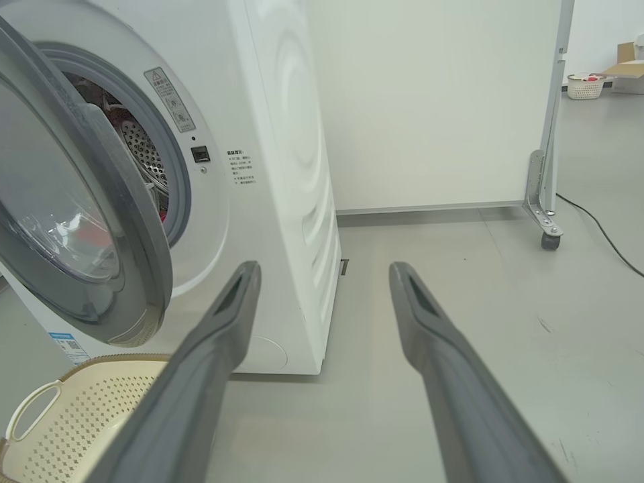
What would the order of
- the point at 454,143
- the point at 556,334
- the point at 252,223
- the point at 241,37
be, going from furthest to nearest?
the point at 454,143 > the point at 556,334 > the point at 252,223 > the point at 241,37

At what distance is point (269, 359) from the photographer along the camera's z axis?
0.57 m

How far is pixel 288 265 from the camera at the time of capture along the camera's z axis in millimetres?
462

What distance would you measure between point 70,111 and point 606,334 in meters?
0.81

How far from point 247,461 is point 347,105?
0.80 meters

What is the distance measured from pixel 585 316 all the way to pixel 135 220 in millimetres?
745

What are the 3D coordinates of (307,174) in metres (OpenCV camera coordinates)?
(-0.026, -0.113, 0.561)

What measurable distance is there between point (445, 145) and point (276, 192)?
64.1 cm

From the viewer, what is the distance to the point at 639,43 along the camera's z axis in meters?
1.91

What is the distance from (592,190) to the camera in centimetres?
100.6

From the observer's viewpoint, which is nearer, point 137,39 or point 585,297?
point 137,39

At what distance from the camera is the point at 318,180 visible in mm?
643

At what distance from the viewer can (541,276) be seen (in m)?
0.73

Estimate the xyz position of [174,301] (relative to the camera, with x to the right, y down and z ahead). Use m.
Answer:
(-0.239, 0.096, 0.527)

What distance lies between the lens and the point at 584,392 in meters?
0.49

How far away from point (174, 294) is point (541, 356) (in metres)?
0.61

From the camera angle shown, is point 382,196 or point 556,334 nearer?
point 556,334

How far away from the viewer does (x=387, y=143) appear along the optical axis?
90.5 centimetres

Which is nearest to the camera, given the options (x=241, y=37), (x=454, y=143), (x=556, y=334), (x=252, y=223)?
(x=241, y=37)

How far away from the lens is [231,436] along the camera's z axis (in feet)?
1.71

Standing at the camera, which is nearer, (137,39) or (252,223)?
(137,39)

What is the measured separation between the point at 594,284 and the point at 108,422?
0.96m

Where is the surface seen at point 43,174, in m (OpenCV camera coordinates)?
(-0.434, -0.104, 0.489)
